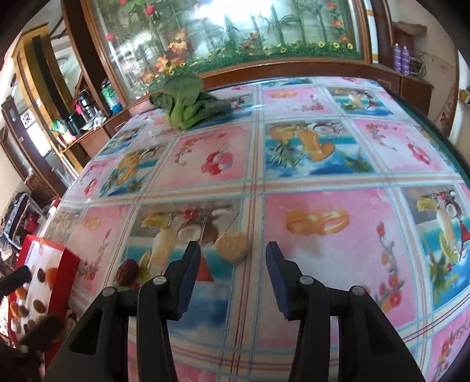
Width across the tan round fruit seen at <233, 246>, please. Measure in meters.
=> about 0.023 meters
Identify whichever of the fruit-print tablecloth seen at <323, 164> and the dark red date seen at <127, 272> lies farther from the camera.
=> the fruit-print tablecloth
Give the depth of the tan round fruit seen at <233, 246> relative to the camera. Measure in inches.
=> about 5.0 inches
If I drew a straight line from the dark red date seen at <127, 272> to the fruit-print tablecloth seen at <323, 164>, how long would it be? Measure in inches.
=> about 8.7 inches
